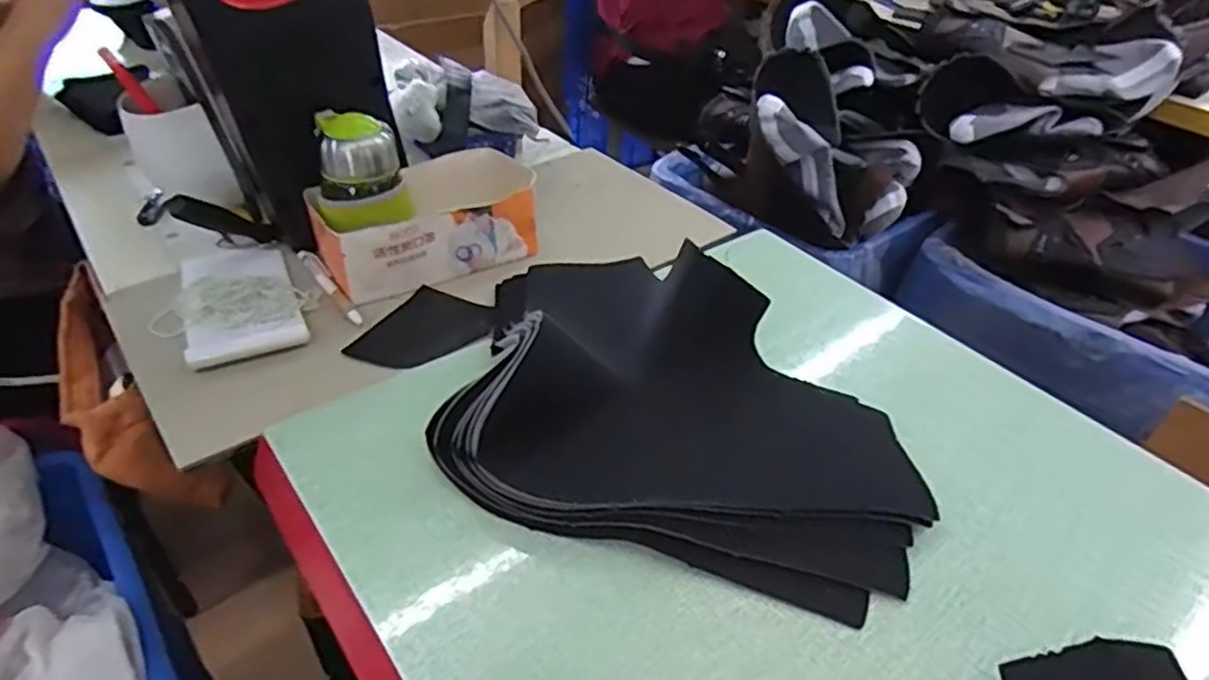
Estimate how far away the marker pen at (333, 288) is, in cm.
64.6
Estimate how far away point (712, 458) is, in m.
0.421
